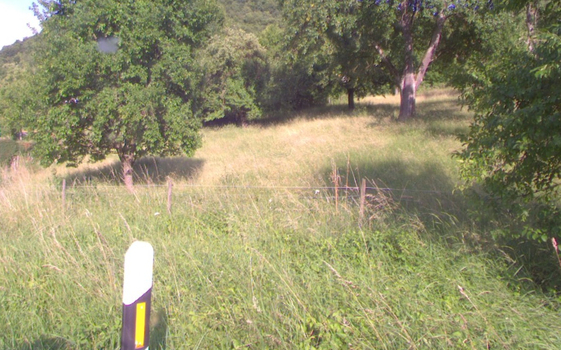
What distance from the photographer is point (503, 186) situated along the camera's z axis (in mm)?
5522

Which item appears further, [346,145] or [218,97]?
[218,97]

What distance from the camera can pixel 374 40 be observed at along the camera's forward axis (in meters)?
27.2

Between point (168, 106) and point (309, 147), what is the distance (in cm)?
984

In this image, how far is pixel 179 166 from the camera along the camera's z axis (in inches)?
923

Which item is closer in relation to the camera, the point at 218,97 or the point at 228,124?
the point at 218,97

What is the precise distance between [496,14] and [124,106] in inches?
386

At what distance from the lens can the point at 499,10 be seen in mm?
5666

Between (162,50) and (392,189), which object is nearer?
(392,189)

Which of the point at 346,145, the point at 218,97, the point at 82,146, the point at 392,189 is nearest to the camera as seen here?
the point at 392,189

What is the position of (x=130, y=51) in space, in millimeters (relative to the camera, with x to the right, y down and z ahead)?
(-4012, -3170, 12630)

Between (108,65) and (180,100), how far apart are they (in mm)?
2427

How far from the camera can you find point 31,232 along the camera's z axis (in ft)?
25.0

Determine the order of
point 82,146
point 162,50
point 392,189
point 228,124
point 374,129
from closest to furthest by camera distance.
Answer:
point 392,189 → point 162,50 → point 82,146 → point 374,129 → point 228,124

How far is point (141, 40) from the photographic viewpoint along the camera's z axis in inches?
556

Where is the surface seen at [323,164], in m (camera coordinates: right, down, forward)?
(1.52, -0.37, 18.13)

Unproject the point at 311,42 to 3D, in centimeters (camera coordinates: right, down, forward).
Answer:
(179, -759, 2916)

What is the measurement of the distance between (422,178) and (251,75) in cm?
2421

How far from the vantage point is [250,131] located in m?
33.3

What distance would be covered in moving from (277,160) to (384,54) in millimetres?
10488

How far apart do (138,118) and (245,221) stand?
222 inches

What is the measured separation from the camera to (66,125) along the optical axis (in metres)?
12.6

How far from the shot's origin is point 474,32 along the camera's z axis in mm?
29378
